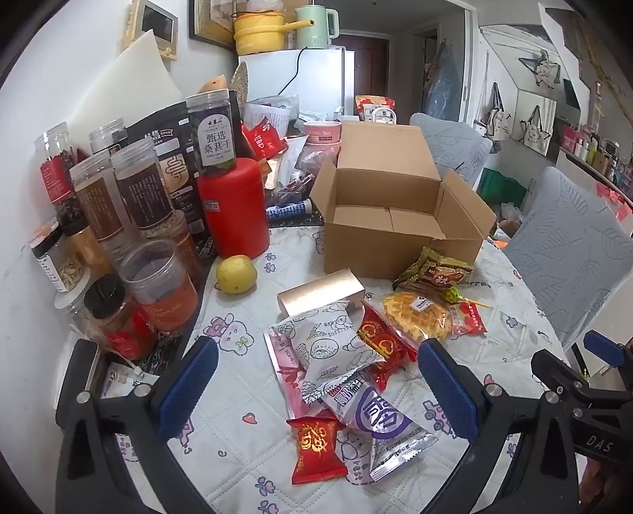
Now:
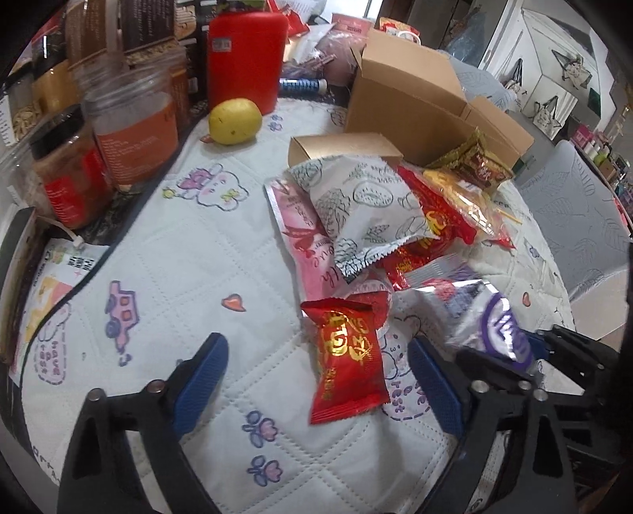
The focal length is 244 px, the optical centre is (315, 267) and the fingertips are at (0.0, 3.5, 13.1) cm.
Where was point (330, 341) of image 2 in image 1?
[301, 441]
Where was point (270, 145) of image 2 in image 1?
[267, 290]
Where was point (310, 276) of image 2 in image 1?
[295, 400]
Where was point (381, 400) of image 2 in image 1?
[339, 473]
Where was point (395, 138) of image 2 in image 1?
[365, 262]
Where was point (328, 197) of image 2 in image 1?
[299, 349]
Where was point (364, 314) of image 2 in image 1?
[326, 423]
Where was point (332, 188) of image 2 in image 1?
[301, 342]
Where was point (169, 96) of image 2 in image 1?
[182, 269]
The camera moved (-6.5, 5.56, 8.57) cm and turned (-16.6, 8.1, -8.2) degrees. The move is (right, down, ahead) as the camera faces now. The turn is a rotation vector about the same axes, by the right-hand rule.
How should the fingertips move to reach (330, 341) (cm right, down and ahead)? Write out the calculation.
Match in image 1: (301, 441)
Lens distortion: too large to triangulate
Depth by eye ≈ 11.9 cm
Right of the camera ≈ 0.8 cm
Down from the camera ≈ 3.8 cm
Offset = (right, down, depth) − fingertips = (0.8, 3.8, 11.9) − (0.0, 3.5, 13.1) = (0.8, 0.3, -1.2) cm
Is that point where the fingertips would close? yes
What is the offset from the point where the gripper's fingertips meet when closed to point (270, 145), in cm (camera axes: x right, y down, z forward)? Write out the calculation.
Match in image 1: (267, 290)
Lens distortion: too large to triangulate
Depth by eye ≈ 23.9 cm
Right of the camera ≈ -4.8 cm
Down from the camera ≈ -13.4 cm
Offset = (right, down, depth) − fingertips = (-4.8, -13.4, 23.9) − (0.0, 3.5, 13.1) = (-4.8, -16.9, 10.8) cm
Is that point where the fingertips would close? no
